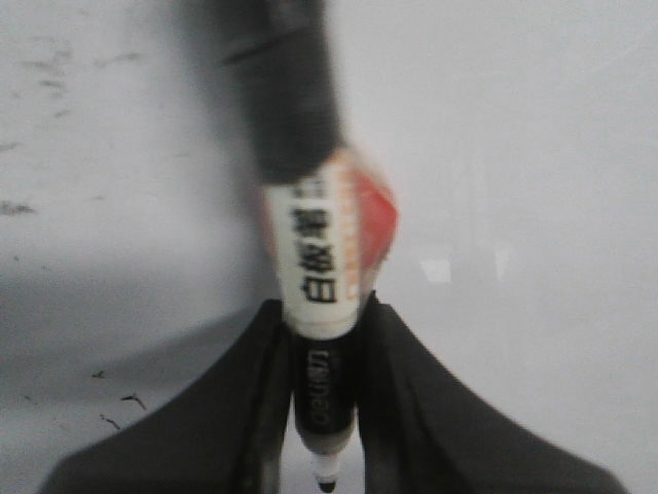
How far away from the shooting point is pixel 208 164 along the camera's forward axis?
0.104 m

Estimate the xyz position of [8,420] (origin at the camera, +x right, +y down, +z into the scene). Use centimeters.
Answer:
(-8.1, 5.0, 12.8)

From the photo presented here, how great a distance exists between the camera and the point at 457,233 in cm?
12.1

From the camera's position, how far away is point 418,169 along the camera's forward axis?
11.1cm

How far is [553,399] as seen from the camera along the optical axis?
0.159m

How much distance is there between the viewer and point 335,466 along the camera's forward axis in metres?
0.125

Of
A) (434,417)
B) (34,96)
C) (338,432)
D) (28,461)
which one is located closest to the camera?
(434,417)

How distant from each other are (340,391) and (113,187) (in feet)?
0.209

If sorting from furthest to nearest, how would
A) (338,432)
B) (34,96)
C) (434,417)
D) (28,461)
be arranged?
(28,461)
(338,432)
(34,96)
(434,417)

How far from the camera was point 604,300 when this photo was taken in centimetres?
14.1

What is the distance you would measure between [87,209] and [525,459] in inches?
3.59

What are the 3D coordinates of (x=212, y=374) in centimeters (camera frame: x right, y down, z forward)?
(-1.9, 2.5, 8.4)

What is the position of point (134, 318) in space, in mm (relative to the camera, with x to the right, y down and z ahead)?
(-46, 22, 118)

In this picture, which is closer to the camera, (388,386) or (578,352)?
(388,386)

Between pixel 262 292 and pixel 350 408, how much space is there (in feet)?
0.107

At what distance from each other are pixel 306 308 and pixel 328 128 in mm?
36

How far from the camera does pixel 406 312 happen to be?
13.1cm

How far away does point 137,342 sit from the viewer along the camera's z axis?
12.1 centimetres

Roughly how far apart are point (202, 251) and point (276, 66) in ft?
0.165

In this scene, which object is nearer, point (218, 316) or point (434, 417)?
point (434, 417)

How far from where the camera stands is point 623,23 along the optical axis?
0.339 feet

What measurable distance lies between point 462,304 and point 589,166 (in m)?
0.045
